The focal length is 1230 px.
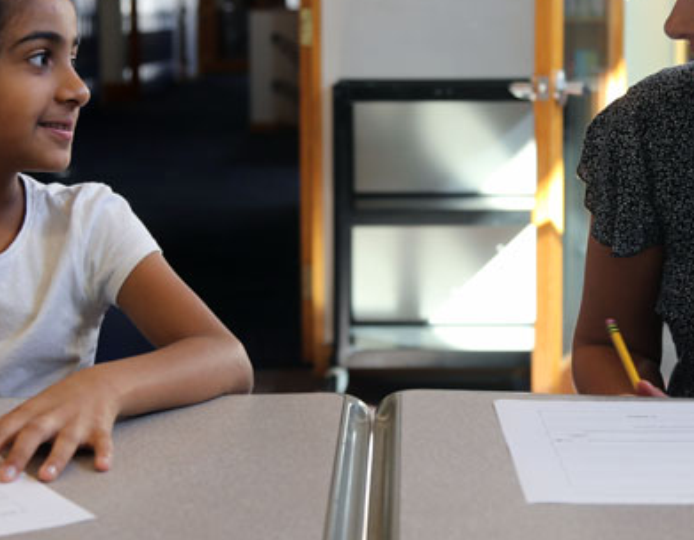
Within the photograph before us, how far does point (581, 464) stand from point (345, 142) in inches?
110

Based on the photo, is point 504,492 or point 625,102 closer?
point 504,492

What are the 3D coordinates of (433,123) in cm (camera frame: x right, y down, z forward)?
(28, -46, 388)

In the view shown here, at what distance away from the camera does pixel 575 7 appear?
3154 millimetres

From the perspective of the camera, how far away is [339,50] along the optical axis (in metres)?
3.87

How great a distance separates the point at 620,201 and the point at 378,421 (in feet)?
1.69

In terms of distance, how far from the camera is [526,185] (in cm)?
386

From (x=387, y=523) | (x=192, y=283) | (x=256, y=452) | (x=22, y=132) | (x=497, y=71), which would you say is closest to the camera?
(x=387, y=523)

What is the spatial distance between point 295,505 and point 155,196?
669 centimetres

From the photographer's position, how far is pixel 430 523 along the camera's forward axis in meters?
0.90

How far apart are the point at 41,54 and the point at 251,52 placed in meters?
9.26

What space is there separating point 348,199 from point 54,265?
7.62 ft

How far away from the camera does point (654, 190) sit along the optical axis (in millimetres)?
1509

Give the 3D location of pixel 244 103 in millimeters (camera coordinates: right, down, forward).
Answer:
(-1185, -1912, 14136)

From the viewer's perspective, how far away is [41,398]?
1.11m

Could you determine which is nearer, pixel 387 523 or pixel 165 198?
pixel 387 523

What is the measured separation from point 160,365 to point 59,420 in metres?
0.16

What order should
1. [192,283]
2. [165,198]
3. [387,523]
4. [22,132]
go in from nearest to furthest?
[387,523] → [22,132] → [192,283] → [165,198]

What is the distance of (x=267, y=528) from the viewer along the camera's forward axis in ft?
2.96

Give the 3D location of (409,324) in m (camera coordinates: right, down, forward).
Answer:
(0.20, 0.17, 3.94)

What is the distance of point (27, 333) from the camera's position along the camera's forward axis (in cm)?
146

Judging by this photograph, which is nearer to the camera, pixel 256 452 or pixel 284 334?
pixel 256 452

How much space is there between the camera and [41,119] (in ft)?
5.03
